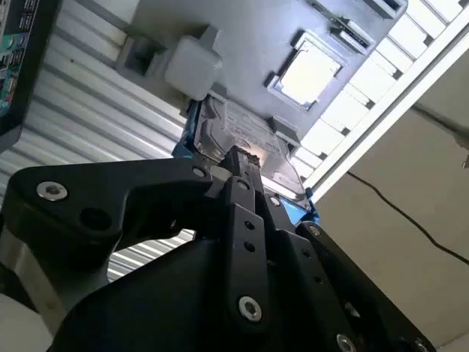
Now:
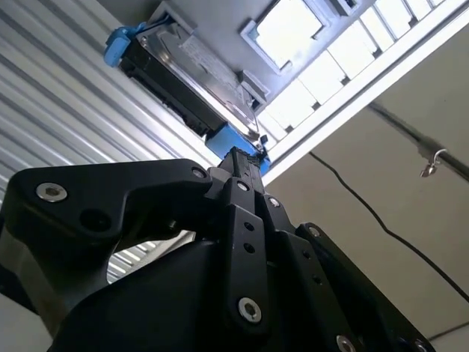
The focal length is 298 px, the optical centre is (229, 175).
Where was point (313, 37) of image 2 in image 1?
[334, 77]
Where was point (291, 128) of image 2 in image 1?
[325, 155]
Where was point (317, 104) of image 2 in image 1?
[346, 130]
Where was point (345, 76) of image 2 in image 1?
[370, 100]
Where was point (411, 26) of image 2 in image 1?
[428, 45]
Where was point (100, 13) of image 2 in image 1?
[141, 95]
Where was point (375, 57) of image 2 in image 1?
[396, 78]
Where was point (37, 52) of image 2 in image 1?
[93, 135]
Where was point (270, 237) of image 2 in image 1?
on the gripper
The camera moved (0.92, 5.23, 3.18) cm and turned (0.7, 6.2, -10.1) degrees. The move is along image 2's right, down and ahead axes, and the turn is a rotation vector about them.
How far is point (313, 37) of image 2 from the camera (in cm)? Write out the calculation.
Same point in image 1: (334, 77)
Lens distortion: small
With the camera's turn undone = (334, 77) rotated by (-0.7, -6.2, 10.1) degrees = (313, 101)
Parallax in y = 101 − 37 = 64 px
Pixels from centre = 101 − 175 = -74 px
Depth = (focal length × move down − pixels from centre × move ahead) / parallax = (298 × 5.23 − (-74) × 3.18) / 64 = (1558.54 − (-235.32)) / 64 = 1793.86 / 64 = 28.0 cm
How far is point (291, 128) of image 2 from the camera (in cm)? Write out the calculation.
Same point in image 1: (325, 155)
Lens distortion: small
With the camera's turn undone = (325, 155) rotated by (-0.7, -6.2, 10.1) degrees = (292, 173)
Parallax in y = 173 − 128 = 45 px
Pixels from centre = 173 − 175 = -2 px
Depth = (focal length × move down − pixels from centre × move ahead) / parallax = (298 × 5.23 − (-2) × 3.18) / 45 = (1558.54 − (-6.36)) / 45 = 1564.9 / 45 = 34.8 cm
